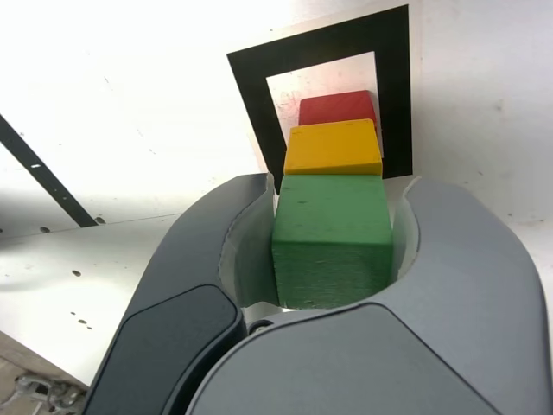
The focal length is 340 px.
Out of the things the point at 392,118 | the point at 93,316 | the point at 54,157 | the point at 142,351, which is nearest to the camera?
the point at 142,351

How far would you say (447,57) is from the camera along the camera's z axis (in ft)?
0.585

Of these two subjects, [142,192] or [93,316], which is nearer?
[142,192]

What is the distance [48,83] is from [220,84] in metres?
0.112

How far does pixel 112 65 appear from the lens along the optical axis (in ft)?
0.657

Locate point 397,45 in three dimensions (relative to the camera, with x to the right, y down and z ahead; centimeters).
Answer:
(6.6, -8.6, 17.7)

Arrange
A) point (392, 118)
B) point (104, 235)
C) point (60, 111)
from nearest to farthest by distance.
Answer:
1. point (392, 118)
2. point (60, 111)
3. point (104, 235)

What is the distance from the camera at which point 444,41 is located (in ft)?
0.569

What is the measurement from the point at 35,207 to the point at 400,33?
1.032 feet

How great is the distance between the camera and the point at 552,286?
0.292 meters

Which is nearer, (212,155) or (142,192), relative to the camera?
(212,155)

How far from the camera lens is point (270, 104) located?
8.16 inches

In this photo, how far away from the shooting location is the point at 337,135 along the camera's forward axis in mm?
151

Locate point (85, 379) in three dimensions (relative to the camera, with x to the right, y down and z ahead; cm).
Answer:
(-33.4, 30.3, 59.2)

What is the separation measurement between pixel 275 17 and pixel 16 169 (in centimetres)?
23.5

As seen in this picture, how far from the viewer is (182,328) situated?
6.7 cm

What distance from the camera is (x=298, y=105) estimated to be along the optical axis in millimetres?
206

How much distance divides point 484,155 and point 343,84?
0.104m

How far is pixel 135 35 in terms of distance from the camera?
0.188m

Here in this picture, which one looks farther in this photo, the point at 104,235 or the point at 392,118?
the point at 104,235

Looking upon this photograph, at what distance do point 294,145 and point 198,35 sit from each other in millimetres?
90

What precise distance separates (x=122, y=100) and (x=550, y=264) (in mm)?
351

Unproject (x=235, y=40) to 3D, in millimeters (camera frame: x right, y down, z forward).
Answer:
(-21, -92, 184)
